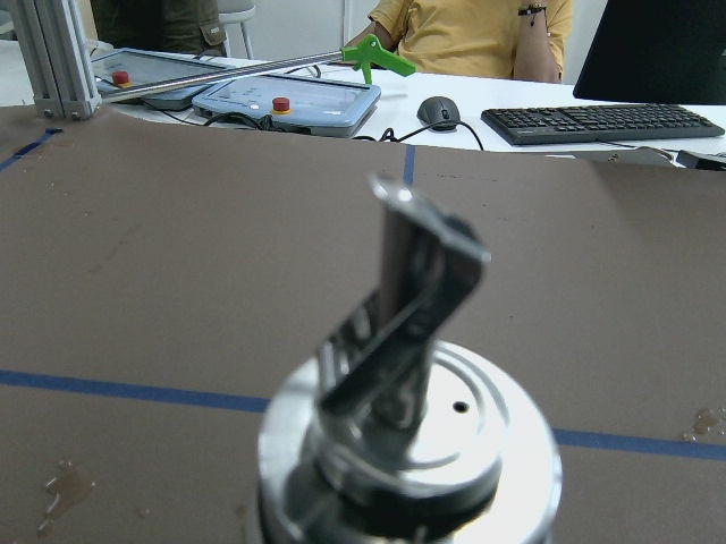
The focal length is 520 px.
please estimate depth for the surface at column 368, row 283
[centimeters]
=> 39.7 centimeters
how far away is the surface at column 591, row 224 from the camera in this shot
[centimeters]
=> 49.1 centimeters
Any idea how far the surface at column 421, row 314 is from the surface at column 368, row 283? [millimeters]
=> 313 millimeters
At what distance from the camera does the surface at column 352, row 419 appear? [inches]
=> 3.8 inches
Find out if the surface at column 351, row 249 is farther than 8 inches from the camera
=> Yes
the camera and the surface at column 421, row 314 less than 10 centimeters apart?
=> Yes
